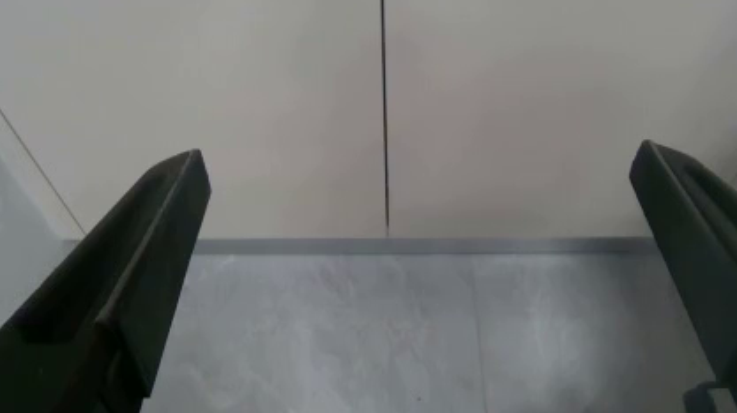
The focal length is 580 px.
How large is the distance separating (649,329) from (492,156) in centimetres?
39.7

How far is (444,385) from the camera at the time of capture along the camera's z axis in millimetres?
794

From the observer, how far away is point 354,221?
0.762 metres

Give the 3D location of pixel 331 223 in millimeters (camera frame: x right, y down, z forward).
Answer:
(-48, 21, 766)

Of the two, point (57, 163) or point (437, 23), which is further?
point (57, 163)

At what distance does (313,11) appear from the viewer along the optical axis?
50.7 centimetres

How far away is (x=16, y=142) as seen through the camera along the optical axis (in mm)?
659

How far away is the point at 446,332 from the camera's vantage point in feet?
2.767

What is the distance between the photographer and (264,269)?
3.047 feet

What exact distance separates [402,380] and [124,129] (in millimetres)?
484

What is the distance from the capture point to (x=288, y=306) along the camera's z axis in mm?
884

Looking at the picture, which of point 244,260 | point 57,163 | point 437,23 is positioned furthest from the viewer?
point 244,260

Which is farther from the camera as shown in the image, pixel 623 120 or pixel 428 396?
pixel 428 396

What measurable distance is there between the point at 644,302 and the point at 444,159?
43.0 cm

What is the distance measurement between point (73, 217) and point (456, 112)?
0.530 metres

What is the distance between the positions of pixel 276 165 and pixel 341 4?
23.2cm

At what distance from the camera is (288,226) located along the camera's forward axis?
77.5 cm

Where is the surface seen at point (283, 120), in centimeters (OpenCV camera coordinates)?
(-9.0, -9.3, 61.7)

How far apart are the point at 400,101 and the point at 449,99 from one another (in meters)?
0.051

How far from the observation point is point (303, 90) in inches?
22.98

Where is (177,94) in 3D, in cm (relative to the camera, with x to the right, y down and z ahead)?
(-19.6, -11.6, 59.1)

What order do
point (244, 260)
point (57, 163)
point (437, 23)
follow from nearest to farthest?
1. point (437, 23)
2. point (57, 163)
3. point (244, 260)

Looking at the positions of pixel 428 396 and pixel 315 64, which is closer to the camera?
pixel 315 64
